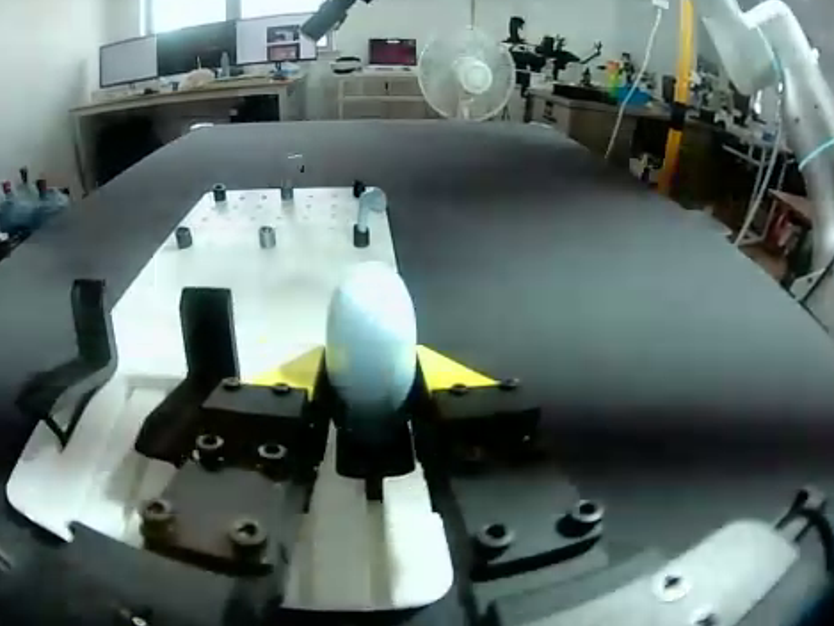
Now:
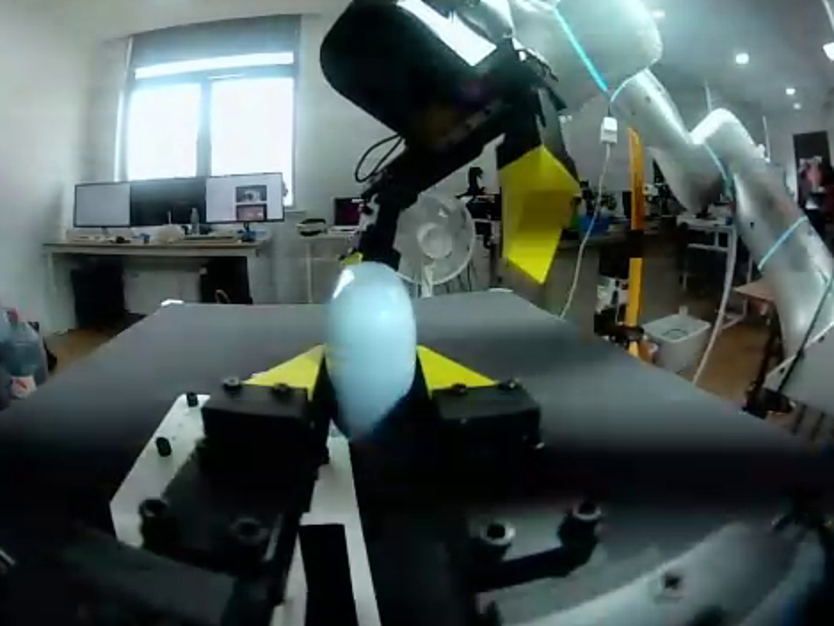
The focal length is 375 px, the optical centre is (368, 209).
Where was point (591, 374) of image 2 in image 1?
[636, 206]
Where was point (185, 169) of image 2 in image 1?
[215, 15]
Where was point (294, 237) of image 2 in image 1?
[327, 75]
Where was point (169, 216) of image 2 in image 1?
[199, 61]
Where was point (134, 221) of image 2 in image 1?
[162, 71]
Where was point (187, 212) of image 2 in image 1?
[217, 56]
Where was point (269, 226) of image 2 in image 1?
[301, 65]
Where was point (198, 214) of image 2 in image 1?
[228, 57]
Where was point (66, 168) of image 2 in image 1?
[89, 33]
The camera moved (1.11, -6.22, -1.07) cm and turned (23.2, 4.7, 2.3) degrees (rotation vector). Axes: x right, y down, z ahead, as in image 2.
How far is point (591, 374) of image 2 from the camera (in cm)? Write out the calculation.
Match in image 1: (636, 206)
Lens distortion: too large to triangulate
Depth ≈ 31.7 cm
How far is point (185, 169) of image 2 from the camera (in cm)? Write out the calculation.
Match in image 1: (215, 15)
Lens distortion: too large to triangulate
Depth ≈ 282.2 cm
